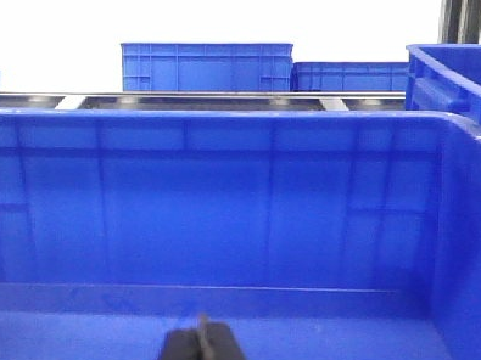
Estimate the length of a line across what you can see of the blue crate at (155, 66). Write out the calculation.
Actual size ~ 42.4 cm
Edges: (123, 66), (291, 66)
Size in pixels = 291 - 123 = 168 px
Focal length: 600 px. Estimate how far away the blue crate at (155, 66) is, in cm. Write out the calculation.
Depth = focal length * actual size / size in pixels = 600 * 42.4 / 168 = 151.4 cm
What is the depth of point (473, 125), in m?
0.45
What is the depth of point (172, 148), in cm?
48.1
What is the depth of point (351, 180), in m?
0.49
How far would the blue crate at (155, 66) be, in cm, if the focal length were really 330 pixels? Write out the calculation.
Depth = focal length * actual size / size in pixels = 330 * 42.4 / 168 = 83.3 cm
